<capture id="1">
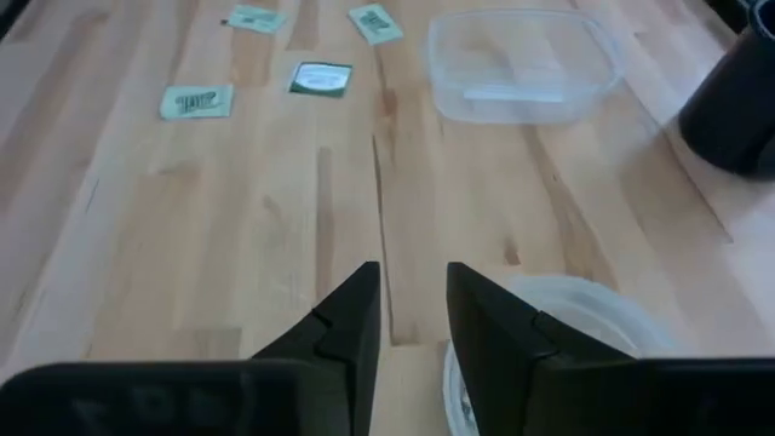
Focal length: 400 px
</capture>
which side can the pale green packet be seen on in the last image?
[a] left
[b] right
[a]
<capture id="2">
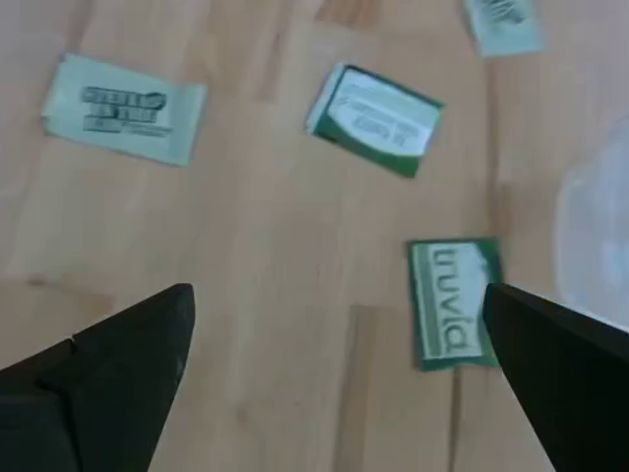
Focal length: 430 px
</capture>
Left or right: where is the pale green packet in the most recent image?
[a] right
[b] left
[b]
